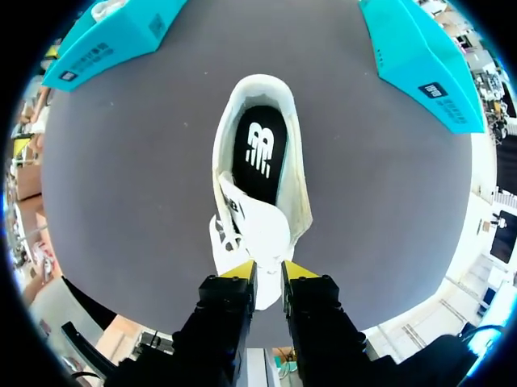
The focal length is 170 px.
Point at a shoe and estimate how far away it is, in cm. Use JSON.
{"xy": [275, 177], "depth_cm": 18.8}
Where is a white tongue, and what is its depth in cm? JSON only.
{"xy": [266, 222], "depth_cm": 11.6}
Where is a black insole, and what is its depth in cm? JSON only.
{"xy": [261, 136], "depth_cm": 17.7}
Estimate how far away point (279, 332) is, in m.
0.299
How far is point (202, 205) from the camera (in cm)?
22.8
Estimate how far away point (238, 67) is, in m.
0.192
